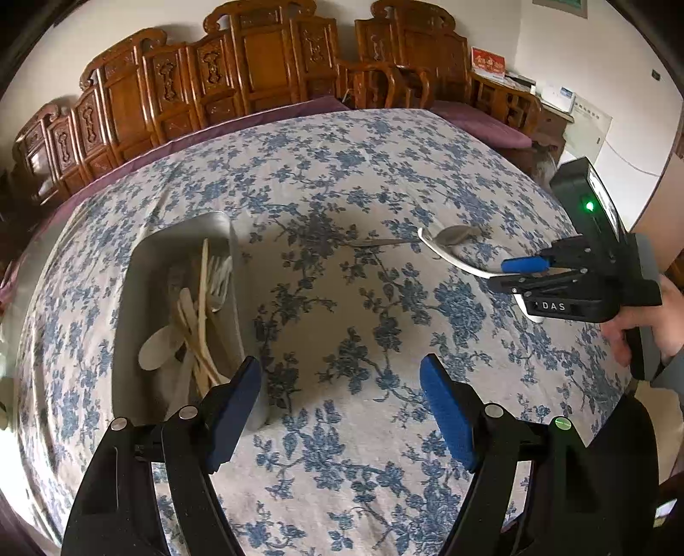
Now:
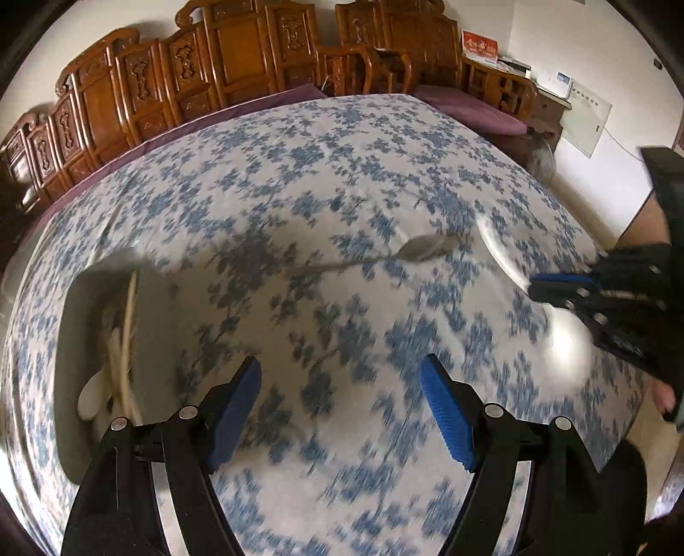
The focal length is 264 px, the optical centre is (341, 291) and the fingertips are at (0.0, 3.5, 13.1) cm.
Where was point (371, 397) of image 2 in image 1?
[428, 337]
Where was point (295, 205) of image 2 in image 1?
[349, 197]
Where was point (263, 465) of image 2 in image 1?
[343, 397]
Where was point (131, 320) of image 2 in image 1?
[206, 277]
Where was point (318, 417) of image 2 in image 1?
[388, 353]
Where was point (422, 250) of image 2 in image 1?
[454, 235]
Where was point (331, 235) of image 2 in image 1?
[383, 220]
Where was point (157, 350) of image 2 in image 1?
[243, 299]
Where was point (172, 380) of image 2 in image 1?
[252, 329]
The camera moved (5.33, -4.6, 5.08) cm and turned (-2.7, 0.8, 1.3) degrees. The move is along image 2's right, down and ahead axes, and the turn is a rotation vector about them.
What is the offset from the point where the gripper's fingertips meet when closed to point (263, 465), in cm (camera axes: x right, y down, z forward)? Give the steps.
Same point in image 1: (343, 397)
Lens distortion: too large to triangulate
Depth by eye ≈ 14.4 cm
Right of the camera ≈ -5.3 cm
Down from the camera ≈ 11.8 cm
From the fingertips = (right, down, depth) - fingertips = (-5.3, 11.8, 14.4) - (0.0, 3.5, 13.1) = (-5.3, 8.3, 1.3) cm
Between the fingers? no
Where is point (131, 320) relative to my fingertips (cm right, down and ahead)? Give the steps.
Same point in image 1: (206, 277)
Lens distortion: too large to triangulate
Depth by eye ≈ 18.1 cm
Right of the camera ≈ -19.1 cm
Down from the camera ≈ 2.6 cm
From the fingertips = (right, down, depth) - fingertips = (-19.1, 2.6, 18.1) - (0.0, 3.5, 13.1) = (-19.1, -0.9, 5.0) cm
Between the fingers? no
